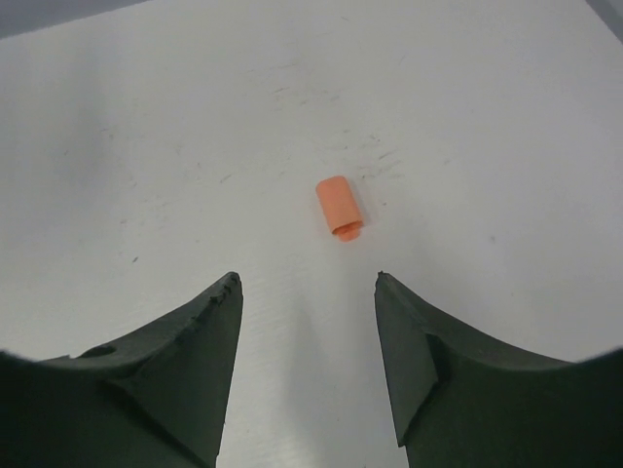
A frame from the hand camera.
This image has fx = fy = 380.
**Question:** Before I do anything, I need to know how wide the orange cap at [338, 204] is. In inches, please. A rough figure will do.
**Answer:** 1 in

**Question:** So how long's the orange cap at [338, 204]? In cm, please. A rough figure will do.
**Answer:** 5 cm

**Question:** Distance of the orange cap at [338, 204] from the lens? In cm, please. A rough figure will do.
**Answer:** 26 cm

